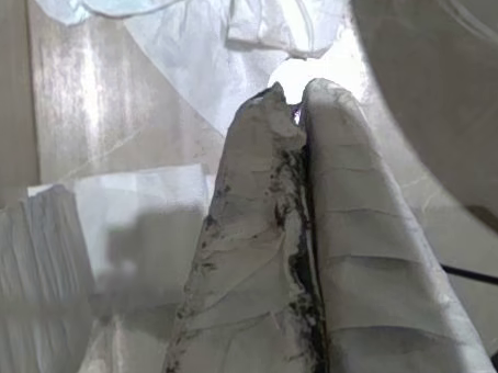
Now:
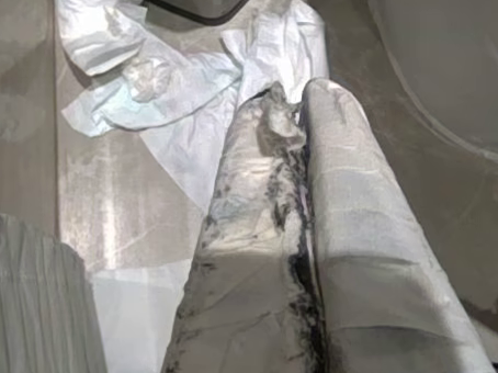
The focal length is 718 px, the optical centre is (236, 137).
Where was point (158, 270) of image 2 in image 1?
[148, 177]
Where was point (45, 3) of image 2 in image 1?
out of view
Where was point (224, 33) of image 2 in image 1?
out of view
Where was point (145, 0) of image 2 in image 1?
out of view
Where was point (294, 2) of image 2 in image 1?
out of view
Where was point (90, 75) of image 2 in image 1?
out of view
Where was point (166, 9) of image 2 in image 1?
out of view
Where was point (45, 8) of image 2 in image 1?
out of view
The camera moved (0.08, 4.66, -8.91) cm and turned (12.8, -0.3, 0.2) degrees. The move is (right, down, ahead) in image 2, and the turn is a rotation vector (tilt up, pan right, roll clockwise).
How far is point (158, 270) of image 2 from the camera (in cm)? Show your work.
Match in image 1: (148, 177)
Lens distortion: small
With the camera's turn undone = (148, 177) rotated by (-12.8, 0.3, -0.2) degrees = (149, 343)
Shift in y = 343 − 270 = 73 px
Pixels from centre = 343 − 137 = 206 px
Depth = (focal length × move down − pixels from centre × move ahead) / shift = (718 × 4.66 − 206 × (-8.91)) / 73 = (3345.88 − (-1835.46)) / 73 = 5181.34 / 73 = 71.0 cm
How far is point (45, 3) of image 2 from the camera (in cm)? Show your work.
Match in image 1: out of view, so can't triangulate
Depth by eye ≈ 75.4 cm
